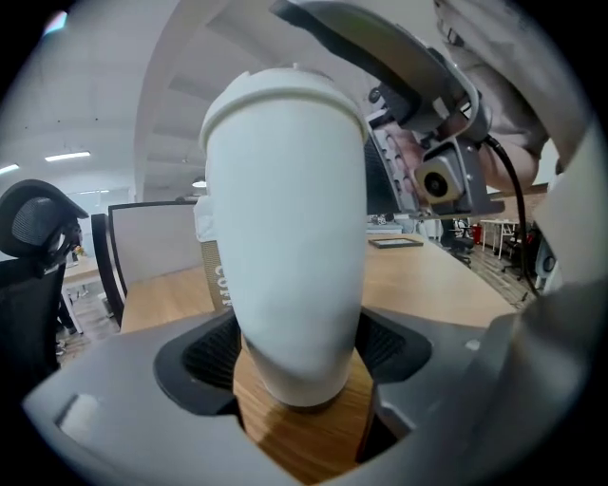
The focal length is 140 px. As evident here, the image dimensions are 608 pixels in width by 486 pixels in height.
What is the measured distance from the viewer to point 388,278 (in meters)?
0.268

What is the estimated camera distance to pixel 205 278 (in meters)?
0.342

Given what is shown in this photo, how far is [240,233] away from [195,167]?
6.627 metres

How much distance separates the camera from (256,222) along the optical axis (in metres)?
0.089

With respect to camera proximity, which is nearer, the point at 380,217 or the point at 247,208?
the point at 247,208

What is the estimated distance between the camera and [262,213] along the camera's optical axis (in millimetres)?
85

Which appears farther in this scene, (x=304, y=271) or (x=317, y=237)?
(x=317, y=237)

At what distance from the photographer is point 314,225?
8.3cm

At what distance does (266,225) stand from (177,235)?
55.1 cm

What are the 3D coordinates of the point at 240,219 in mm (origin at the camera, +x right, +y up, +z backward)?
(-41, 14, -92)

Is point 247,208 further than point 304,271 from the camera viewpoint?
Yes

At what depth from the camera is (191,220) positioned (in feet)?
1.546

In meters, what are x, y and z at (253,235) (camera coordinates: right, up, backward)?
(-0.030, 0.003, -0.087)

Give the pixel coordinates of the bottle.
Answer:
[285, 267]

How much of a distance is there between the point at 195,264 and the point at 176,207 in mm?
228

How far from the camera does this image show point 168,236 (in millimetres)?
401

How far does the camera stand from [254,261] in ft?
0.313

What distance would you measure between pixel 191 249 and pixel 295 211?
57.2 cm
